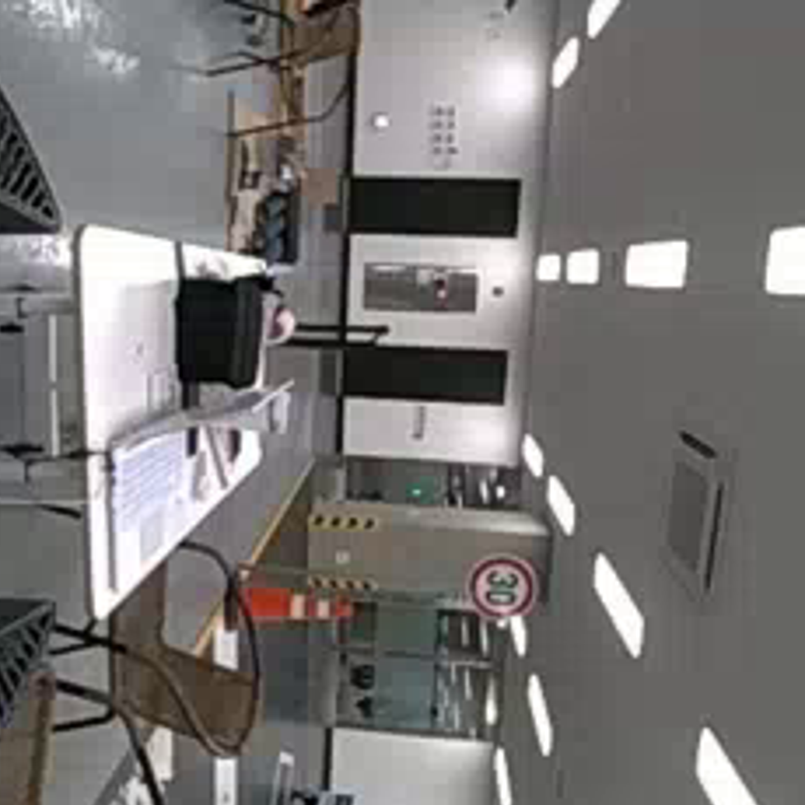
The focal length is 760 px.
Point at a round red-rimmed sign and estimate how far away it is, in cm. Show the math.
Position in the image: (505, 575)
Edge pixels: (470, 588), (533, 588)
Size in pixels = 533 - 470 = 63 px
True size: about 41.4 cm
Distance = focal length * true size / size in pixels = 760 * 41.4 / 63 = 499.4 cm
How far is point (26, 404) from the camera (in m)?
2.285
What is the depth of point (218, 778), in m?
5.208
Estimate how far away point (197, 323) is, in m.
1.452
